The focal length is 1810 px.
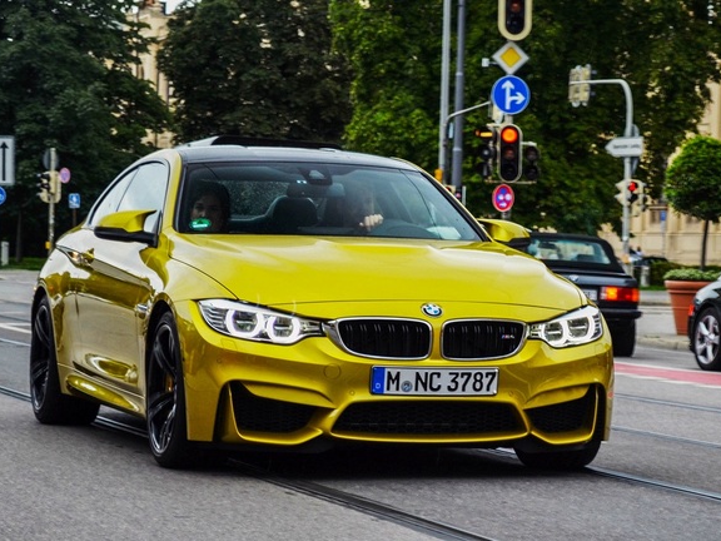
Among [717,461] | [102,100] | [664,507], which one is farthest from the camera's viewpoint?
[102,100]

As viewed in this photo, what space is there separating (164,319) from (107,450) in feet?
3.82

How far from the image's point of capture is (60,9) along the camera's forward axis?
2505 inches

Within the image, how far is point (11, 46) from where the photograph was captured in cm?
6034

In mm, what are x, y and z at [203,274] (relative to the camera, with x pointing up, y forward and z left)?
(-19, 7779, 675)

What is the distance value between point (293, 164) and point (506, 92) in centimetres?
1914

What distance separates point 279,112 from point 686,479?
6752 centimetres

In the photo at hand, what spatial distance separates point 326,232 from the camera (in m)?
8.66

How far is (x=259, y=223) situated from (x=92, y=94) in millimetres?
53332

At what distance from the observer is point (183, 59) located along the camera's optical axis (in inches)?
2949

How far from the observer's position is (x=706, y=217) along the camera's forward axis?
60884 mm

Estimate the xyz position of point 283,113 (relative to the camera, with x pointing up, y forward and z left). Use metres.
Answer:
(6.52, 75.18, 3.19)

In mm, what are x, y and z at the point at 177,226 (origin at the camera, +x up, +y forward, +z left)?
(213, 8661, 877)

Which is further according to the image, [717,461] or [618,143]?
[618,143]

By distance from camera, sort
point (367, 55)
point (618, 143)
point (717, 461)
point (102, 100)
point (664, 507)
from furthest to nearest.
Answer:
1. point (102, 100)
2. point (367, 55)
3. point (618, 143)
4. point (717, 461)
5. point (664, 507)

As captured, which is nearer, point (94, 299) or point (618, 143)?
point (94, 299)

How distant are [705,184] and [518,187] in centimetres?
1170

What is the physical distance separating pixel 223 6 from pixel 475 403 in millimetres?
67771

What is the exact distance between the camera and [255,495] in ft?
23.4

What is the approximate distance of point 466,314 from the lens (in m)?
7.52

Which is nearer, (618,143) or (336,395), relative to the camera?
(336,395)

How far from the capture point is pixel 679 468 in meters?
8.64

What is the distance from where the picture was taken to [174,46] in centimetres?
7541
